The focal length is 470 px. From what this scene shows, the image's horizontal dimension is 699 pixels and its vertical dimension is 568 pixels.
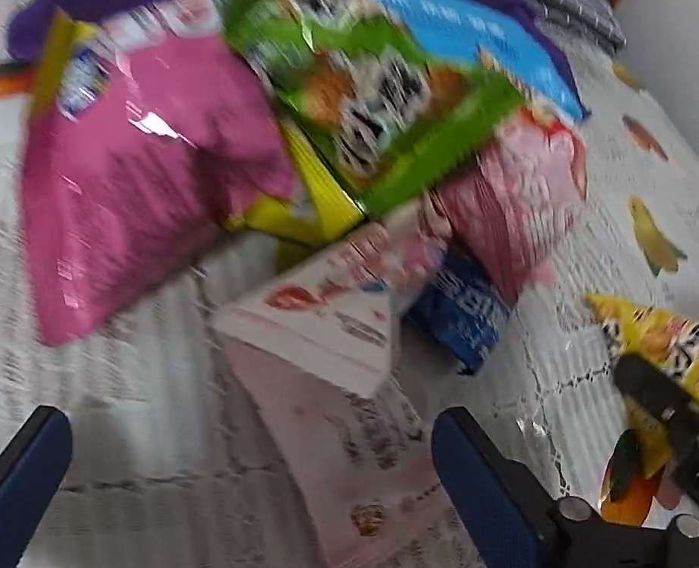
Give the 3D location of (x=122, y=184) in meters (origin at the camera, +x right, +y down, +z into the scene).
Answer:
(-0.057, -0.026, 0.108)

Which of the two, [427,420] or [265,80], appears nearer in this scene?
[265,80]

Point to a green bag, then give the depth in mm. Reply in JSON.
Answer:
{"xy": [376, 88], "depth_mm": 117}

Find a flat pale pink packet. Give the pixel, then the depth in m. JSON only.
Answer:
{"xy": [353, 461], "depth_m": 0.122}

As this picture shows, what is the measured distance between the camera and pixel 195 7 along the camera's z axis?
0.109 metres

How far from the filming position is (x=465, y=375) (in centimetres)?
15.7

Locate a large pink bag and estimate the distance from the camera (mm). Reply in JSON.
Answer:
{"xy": [139, 179], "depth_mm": 109}

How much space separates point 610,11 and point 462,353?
612mm

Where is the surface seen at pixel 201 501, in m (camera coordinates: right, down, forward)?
(-0.038, 0.060, 0.114)

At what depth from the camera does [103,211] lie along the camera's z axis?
0.110m

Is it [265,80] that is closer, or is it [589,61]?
[265,80]

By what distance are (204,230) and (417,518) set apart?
107 mm

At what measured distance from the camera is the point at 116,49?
100 millimetres

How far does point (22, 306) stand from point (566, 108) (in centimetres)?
24.5

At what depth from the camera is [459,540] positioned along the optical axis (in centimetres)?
13.6

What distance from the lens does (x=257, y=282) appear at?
0.155 m

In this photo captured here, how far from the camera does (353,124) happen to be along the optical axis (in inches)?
4.90

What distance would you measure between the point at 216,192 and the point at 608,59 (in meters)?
0.578

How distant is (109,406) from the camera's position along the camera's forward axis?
0.116 m

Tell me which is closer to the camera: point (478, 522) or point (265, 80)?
point (478, 522)
